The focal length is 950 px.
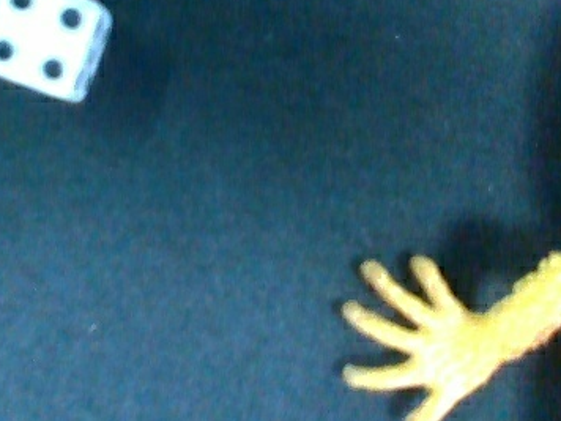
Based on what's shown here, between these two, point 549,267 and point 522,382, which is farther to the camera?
point 522,382

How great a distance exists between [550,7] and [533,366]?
0.200 feet

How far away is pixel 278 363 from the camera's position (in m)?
0.167

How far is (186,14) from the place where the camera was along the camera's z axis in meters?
0.162

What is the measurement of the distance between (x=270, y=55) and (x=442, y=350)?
57 millimetres

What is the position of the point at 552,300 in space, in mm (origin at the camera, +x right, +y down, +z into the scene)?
(40, 13, 149)

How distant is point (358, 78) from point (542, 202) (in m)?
0.038

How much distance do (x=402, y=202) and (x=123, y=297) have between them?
51mm

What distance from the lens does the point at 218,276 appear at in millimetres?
166

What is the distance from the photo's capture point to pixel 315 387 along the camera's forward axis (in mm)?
168

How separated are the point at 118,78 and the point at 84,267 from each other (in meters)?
0.033

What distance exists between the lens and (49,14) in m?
0.145

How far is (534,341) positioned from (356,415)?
0.034m

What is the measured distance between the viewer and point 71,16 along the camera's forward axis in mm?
146

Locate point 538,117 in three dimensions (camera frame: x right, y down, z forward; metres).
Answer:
(0.043, -0.016, 0.166)

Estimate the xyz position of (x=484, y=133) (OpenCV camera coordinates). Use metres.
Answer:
(0.035, -0.013, 0.166)

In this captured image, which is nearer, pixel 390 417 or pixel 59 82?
pixel 59 82

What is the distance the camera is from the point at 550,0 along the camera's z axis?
16.5cm

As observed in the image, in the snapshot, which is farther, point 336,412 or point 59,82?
point 336,412

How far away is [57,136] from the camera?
0.532 feet

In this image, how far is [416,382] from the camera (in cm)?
16.3
